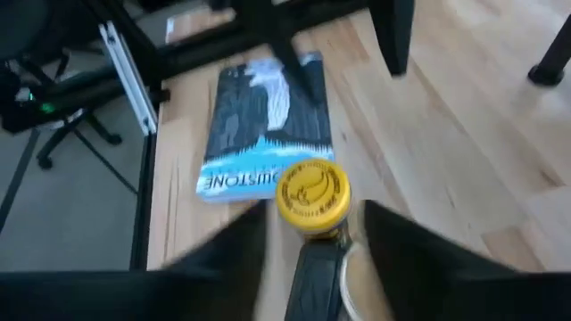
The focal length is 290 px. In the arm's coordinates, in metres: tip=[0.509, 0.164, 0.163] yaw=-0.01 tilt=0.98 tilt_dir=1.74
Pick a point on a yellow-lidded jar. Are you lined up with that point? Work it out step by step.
Yellow-lidded jar: at (314, 187)
Where the gripper would land, going straight down: (338, 256)
Offset right in the image ~ -0.011 m
Offset up in the image ~ 0.045 m
Image right, in the arm's axes = (cos(yaw), sin(yaw)) = (cos(-0.01), sin(-0.01)) = (1.000, -0.010)
Image up, in the arm's axes = (-sin(yaw), cos(yaw)) = (0.010, 1.000)
Move = offset right * image right + offset up * image up = -0.011 * (1.000, -0.010) + 0.045 * (0.010, 1.000) = (-0.011, 0.045) m
Target = tip + move = (0.509, 0.164) + (-0.011, 0.045) = (0.498, 0.209) m
Distance to move = sqrt((-0.011)**2 + 0.045**2) = 0.046 m
Lined up (within 0.02 m)? 0.046 >= 0.02, so no
